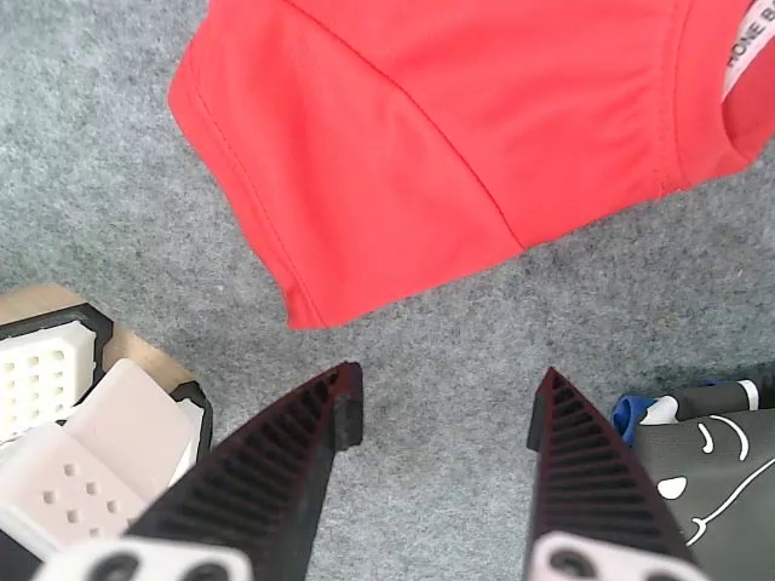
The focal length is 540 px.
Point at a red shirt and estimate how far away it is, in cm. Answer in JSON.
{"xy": [394, 144], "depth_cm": 19.8}
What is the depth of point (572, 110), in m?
0.19
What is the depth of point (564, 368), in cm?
23.9
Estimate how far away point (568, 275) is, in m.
0.22
